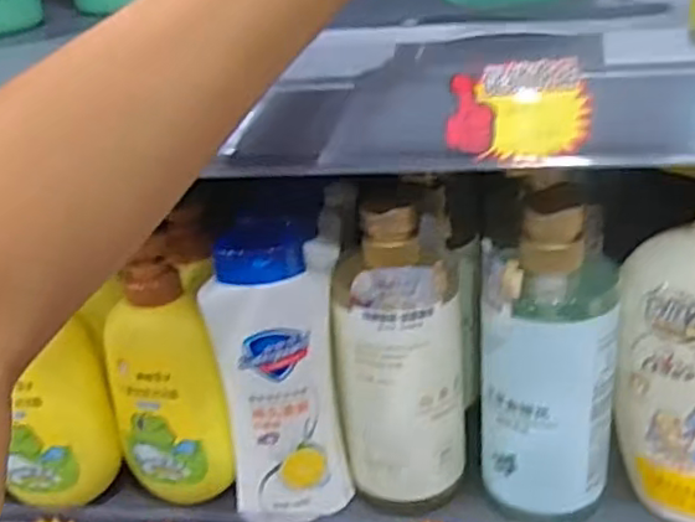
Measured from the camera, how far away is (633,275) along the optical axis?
44.3 centimetres

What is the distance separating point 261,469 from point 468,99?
27.9 centimetres

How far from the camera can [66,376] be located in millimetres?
506

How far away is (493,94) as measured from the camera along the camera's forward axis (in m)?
0.34

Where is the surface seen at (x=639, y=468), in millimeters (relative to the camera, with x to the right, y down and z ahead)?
(190, 135, 482)

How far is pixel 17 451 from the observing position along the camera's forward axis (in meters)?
0.51

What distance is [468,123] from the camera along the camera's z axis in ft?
1.13

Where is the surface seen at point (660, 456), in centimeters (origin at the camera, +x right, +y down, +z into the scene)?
(19.6, 12.3, 46.3)

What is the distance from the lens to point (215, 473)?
0.51m

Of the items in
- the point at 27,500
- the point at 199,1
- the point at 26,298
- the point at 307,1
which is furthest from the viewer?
the point at 27,500

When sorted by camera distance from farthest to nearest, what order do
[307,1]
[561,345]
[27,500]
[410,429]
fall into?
1. [27,500]
2. [410,429]
3. [561,345]
4. [307,1]

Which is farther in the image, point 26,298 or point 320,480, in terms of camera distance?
point 320,480

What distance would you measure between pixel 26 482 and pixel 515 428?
336mm

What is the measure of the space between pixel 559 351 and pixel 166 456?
0.881ft

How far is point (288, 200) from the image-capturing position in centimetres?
56.8

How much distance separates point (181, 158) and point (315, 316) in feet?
0.67

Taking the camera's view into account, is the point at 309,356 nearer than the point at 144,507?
Yes

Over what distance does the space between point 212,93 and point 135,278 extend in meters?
0.24

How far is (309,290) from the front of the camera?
45.1cm

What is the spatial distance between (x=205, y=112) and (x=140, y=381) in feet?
0.88

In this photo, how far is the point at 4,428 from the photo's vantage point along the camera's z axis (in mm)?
239

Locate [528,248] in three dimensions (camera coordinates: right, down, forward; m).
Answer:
(0.107, -0.007, 0.440)

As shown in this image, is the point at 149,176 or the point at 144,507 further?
the point at 144,507
